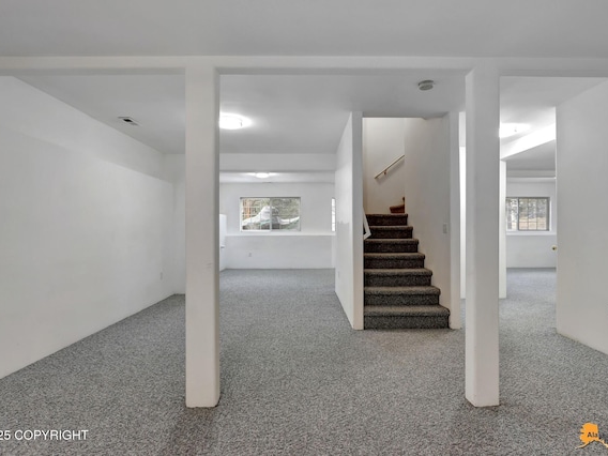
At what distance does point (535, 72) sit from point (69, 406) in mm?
3548

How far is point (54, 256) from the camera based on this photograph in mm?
3004

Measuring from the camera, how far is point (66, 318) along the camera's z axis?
10.3 ft

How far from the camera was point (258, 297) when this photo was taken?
5207mm

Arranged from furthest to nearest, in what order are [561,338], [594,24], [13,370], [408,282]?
[408,282]
[561,338]
[13,370]
[594,24]

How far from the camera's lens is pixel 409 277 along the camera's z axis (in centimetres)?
396

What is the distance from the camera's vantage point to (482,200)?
6.51 feet

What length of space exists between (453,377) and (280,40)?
2493 mm

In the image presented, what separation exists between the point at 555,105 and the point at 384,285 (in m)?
2.58

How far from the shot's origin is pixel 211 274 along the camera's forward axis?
79.7 inches

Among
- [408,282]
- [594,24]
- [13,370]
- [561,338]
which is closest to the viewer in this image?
[594,24]

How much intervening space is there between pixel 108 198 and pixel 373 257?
3.20 metres

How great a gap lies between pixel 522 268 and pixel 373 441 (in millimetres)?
8361

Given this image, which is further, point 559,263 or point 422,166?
point 422,166

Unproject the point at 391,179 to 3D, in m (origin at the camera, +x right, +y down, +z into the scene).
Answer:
(1.67, -0.93, 6.26)

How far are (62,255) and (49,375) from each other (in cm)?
109

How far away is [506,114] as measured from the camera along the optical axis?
11.3 feet

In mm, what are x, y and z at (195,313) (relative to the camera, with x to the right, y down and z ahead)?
(-660, 519, 2026)

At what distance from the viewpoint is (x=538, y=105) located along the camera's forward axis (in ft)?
10.6

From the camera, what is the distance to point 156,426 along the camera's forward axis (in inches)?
72.1

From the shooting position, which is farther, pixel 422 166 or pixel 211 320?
pixel 422 166

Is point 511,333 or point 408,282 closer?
point 511,333

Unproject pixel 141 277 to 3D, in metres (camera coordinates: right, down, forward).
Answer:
(-2.18, 0.67, 4.50)
